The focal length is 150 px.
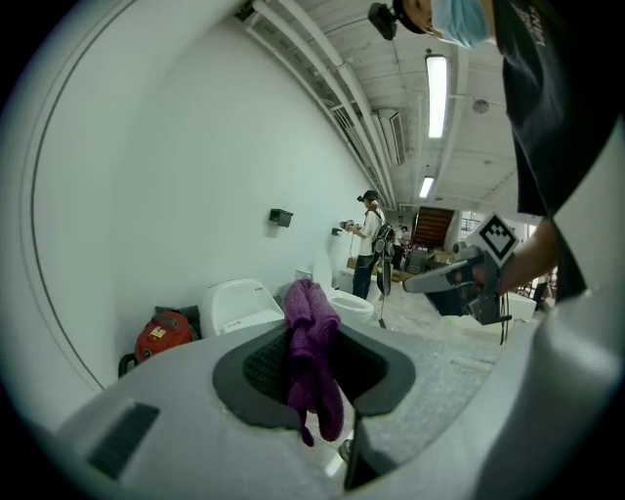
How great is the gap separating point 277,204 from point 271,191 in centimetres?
12.3

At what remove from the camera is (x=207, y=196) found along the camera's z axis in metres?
0.761

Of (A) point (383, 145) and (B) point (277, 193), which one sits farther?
(A) point (383, 145)

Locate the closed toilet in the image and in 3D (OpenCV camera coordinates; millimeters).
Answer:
(239, 304), at (-397, 306, 720)

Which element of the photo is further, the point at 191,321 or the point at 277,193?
the point at 277,193

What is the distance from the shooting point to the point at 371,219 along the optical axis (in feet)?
5.401

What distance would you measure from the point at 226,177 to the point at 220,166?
79 mm

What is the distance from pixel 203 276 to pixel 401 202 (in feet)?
17.198

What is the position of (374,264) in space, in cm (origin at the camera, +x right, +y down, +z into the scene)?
(74.4, 20.0, 171.1)

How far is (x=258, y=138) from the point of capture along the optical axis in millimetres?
931

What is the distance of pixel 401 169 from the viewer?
113.69 inches

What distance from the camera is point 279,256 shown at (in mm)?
1359

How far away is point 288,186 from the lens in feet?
4.228

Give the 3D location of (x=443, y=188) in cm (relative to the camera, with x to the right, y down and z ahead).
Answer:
(331.3, -149.8, 286.8)

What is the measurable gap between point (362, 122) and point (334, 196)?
1137mm

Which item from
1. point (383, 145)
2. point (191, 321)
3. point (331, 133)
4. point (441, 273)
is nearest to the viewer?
point (441, 273)

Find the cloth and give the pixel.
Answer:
[314,362]

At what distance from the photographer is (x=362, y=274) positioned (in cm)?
173.1

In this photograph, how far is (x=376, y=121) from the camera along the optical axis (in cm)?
152.6
